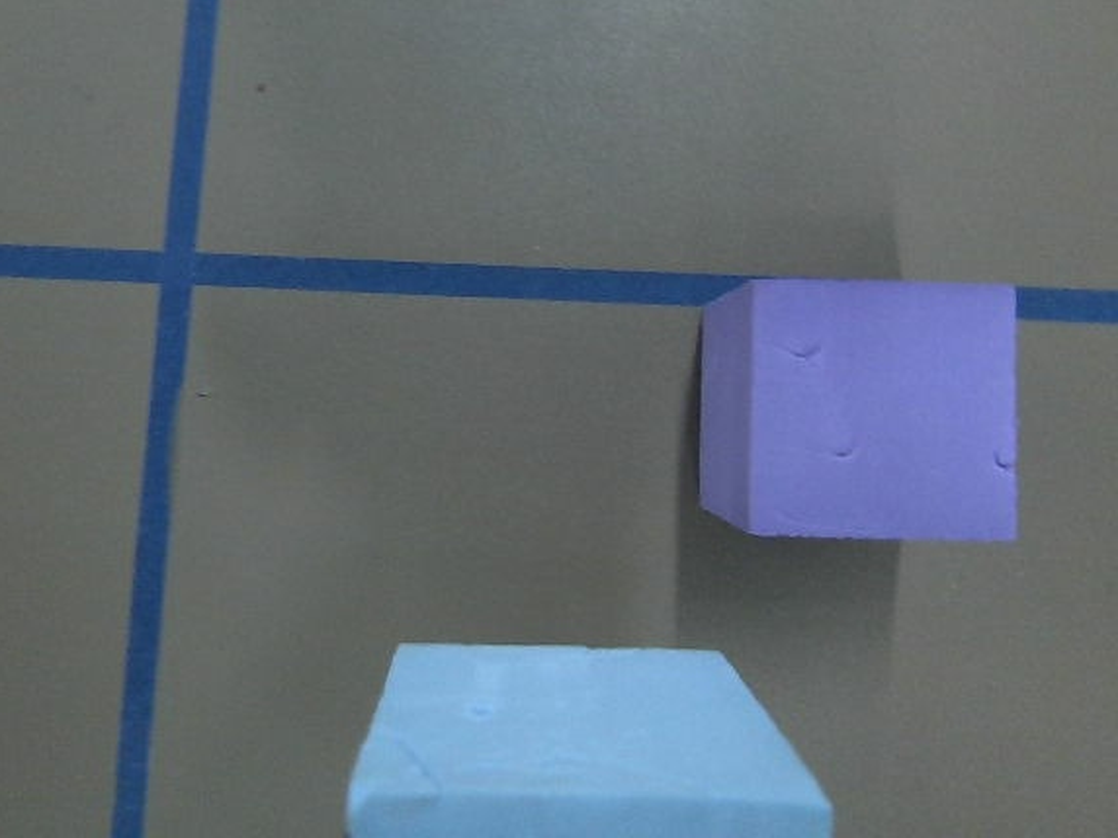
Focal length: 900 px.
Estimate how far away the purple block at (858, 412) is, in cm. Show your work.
Actual size ≈ 5.9 cm
Edges: (857, 536), (861, 282)
Size in pixels = √((861 − 857)² + (536 − 282)²) = 254 px
Depth = focal length × actual size / size in pixels = 900 × 5.9 / 254 = 20.9 cm
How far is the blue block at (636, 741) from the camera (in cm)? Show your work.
Actual size ≈ 5.9 cm
Edges: (366, 741), (786, 741)
Size in pixels = 786 − 366 = 420 px
Depth = focal length × actual size / size in pixels = 900 × 5.9 / 420 = 12.6 cm
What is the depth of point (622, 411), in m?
0.27
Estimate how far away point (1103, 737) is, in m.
0.26
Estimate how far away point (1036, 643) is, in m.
0.26
